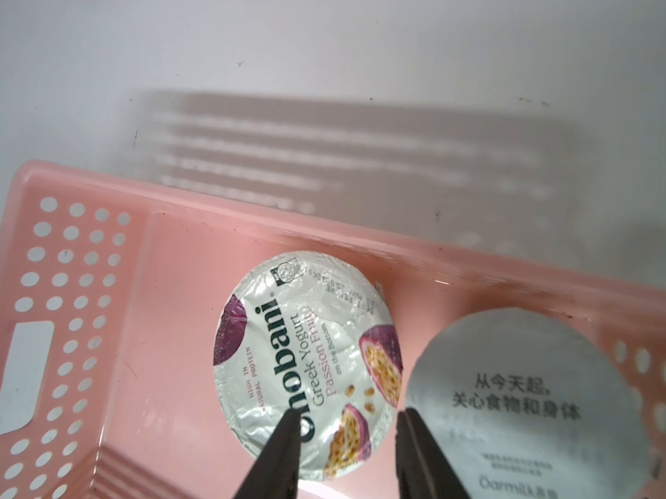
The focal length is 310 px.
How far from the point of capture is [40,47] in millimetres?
337

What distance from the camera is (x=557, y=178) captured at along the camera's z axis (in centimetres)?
16.0

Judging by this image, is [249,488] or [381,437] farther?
[381,437]

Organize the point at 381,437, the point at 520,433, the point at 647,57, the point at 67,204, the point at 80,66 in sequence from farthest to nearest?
1. the point at 80,66
2. the point at 67,204
3. the point at 647,57
4. the point at 381,437
5. the point at 520,433

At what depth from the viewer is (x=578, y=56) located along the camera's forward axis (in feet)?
0.538

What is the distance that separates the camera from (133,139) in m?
0.275

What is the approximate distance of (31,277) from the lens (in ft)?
0.628

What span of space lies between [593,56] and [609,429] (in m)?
0.176

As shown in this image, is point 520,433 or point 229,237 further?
point 229,237

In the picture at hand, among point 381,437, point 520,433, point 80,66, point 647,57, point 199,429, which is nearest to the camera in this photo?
point 520,433

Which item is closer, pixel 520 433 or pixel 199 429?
pixel 520 433

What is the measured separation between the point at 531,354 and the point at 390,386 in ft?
0.169

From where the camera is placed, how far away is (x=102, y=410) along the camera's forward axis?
24.5 centimetres

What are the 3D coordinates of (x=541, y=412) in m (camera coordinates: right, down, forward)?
(0.065, 0.048, 0.094)

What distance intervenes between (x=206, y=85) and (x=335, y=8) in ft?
0.375

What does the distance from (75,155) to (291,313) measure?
29.5cm

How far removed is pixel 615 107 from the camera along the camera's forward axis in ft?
0.511

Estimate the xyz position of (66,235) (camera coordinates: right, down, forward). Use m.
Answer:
(-0.167, -0.009, 0.201)

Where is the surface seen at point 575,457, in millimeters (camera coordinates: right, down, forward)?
(73, 58, 90)

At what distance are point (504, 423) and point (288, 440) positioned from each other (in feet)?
0.226

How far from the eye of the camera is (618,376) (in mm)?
89

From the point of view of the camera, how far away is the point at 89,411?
237 mm
